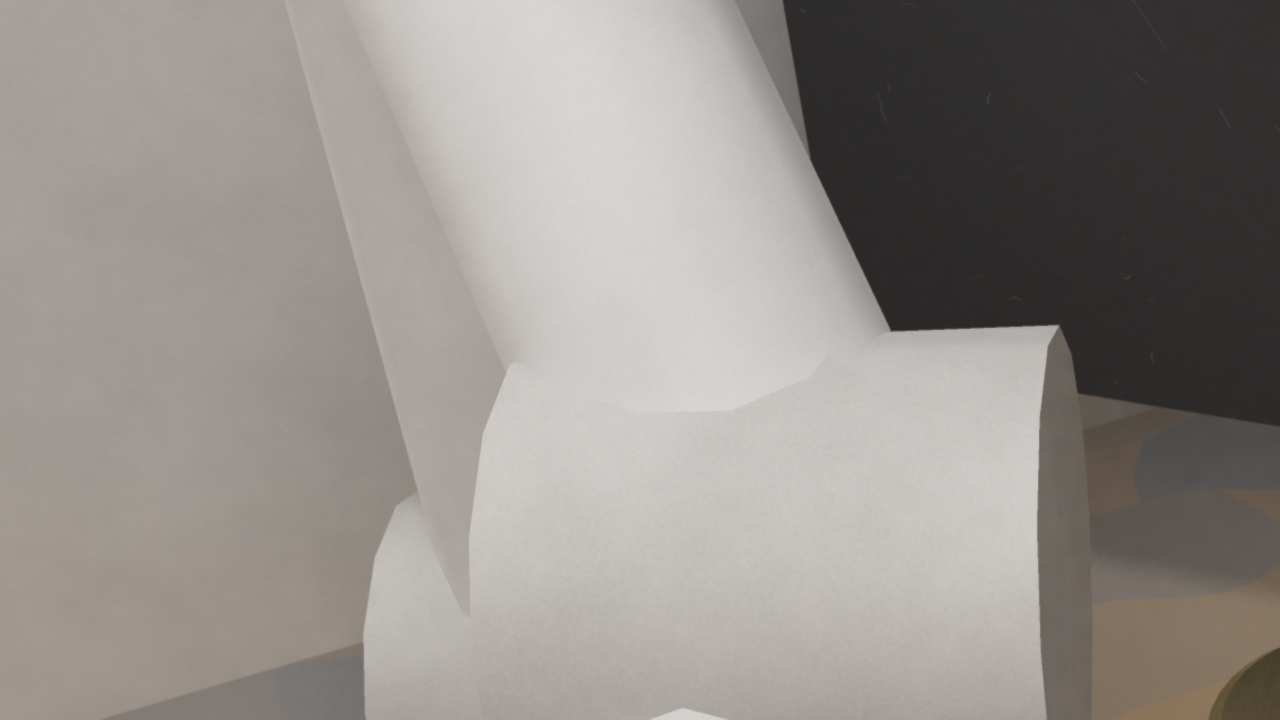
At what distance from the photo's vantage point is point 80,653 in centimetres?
88.7

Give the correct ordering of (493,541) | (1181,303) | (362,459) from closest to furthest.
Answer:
(493,541)
(1181,303)
(362,459)

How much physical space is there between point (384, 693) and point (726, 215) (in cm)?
24.7

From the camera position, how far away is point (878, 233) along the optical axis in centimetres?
80.0

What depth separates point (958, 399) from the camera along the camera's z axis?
48.7 cm

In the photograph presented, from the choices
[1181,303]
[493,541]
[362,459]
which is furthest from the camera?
[362,459]

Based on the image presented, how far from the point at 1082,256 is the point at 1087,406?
169mm

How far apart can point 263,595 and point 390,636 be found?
7.62 inches

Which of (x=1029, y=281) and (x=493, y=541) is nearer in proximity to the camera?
(x=493, y=541)

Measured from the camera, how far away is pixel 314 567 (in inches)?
35.00

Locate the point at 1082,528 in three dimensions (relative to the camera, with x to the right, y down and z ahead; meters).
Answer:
(0.094, 0.036, 0.547)

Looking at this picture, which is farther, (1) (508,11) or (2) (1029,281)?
(2) (1029,281)

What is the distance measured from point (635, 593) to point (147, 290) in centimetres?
36.9

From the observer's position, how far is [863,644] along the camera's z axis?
0.475 m

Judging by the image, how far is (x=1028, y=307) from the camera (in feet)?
2.588

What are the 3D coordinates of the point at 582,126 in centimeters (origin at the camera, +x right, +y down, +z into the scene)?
(-1.1, -4.6, 51.2)

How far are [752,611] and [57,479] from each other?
423 mm

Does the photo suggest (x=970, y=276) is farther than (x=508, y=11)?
Yes

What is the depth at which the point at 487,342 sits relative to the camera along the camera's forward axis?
0.640m

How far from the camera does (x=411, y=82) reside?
0.533m

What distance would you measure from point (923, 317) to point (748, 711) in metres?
0.343

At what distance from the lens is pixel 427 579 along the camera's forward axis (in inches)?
28.04

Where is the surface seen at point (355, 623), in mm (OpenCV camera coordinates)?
(-100, 93, 906)
